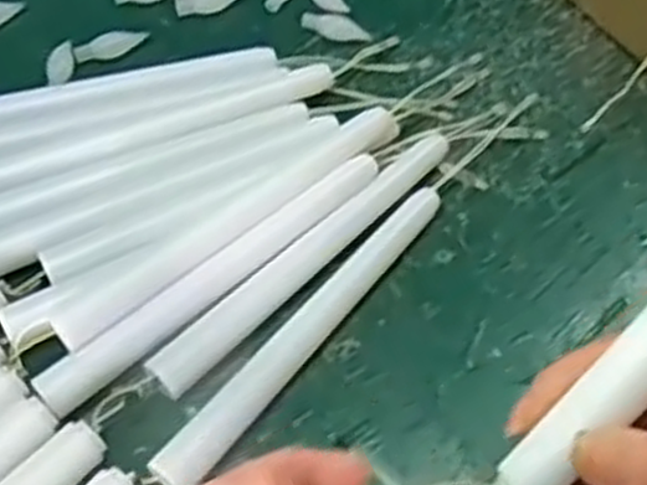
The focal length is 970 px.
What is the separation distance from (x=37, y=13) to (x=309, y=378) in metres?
0.215

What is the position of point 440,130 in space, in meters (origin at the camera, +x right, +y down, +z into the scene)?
(0.049, -0.046, 0.404)

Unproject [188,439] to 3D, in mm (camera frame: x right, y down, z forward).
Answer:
(-46, 67, 331)

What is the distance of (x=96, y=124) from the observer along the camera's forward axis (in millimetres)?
404

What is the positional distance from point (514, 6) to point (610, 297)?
5.99 inches

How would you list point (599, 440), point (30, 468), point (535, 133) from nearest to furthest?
point (599, 440), point (30, 468), point (535, 133)

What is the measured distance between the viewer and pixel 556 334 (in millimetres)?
365

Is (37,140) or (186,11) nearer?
(37,140)

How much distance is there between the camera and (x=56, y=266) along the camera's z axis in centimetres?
36.6

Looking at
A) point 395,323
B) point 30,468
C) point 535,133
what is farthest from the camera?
point 535,133

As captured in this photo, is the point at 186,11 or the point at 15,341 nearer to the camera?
the point at 15,341

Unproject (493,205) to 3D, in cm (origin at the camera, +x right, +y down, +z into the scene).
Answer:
(6.9, -1.5, 39.2)

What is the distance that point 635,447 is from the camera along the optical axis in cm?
25.0

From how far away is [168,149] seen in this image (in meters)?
0.398

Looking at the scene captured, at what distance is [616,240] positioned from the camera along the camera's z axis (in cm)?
38.4

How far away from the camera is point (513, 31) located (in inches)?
17.33

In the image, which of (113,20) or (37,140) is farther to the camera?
(113,20)

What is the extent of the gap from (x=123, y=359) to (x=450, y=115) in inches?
6.65

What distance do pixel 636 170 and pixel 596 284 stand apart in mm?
58

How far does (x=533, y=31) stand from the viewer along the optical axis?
0.440 m

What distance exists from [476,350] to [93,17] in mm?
228

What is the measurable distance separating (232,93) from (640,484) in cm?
24.0

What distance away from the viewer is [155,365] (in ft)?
1.133
